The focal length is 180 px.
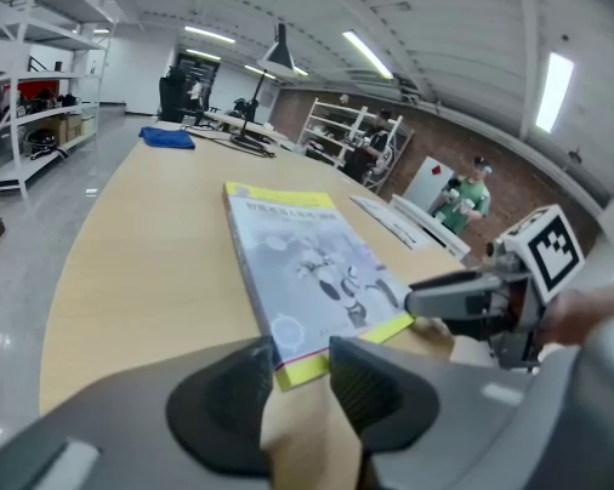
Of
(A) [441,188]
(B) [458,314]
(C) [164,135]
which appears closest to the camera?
(B) [458,314]

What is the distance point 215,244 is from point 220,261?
2.4 centimetres

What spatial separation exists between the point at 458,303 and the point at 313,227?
0.603 ft

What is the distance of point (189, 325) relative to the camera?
0.10 m

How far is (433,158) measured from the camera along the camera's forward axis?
9.602 feet

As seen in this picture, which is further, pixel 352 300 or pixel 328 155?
pixel 328 155

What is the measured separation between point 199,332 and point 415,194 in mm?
3357

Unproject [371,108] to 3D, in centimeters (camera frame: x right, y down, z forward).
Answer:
(159.2, -329.2, 376.0)

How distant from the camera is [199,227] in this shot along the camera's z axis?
173 millimetres

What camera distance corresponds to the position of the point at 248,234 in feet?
0.58

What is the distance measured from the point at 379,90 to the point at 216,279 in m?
4.90

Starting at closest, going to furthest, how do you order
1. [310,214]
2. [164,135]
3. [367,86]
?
[310,214] < [164,135] < [367,86]

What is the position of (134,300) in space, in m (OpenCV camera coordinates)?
(-0.110, 0.035, 0.087)

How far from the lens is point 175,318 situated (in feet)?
0.31

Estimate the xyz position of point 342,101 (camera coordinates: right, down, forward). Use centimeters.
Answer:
(89.6, -347.6, 378.4)

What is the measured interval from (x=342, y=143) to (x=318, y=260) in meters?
4.40

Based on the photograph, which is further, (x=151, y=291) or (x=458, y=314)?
(x=458, y=314)

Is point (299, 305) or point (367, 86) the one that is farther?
point (367, 86)

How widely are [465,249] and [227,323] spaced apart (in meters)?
1.78

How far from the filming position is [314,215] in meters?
0.27

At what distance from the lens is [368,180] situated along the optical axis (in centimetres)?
347.0

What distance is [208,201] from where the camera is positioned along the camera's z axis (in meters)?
0.22

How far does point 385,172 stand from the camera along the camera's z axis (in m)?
3.63
